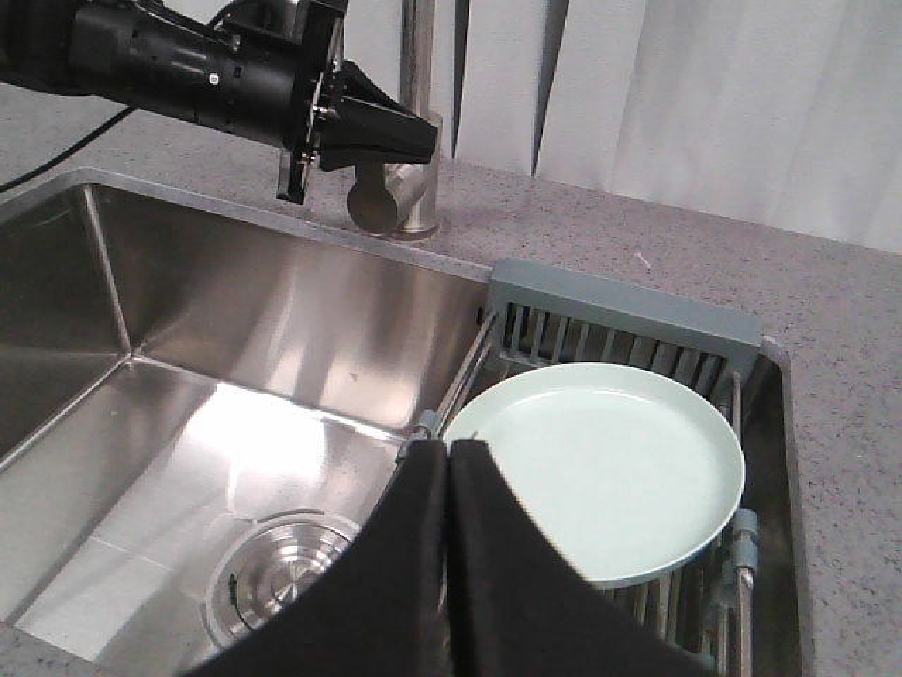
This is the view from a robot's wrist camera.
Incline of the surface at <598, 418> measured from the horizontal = 14 deg
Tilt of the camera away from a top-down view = 52 deg
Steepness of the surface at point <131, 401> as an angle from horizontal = 4 deg
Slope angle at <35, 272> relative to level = 87 deg
